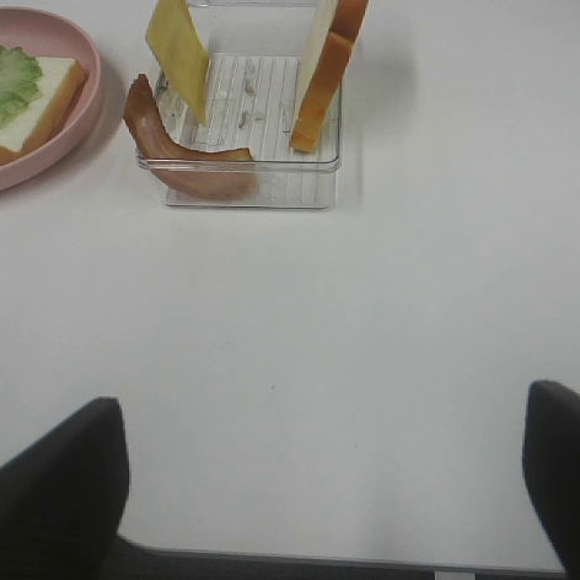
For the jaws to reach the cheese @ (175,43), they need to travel 10 cm to the left, 7 cm up and 39 cm forward.
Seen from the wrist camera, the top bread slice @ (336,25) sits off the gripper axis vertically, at 8 cm up.
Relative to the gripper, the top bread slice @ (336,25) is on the right.
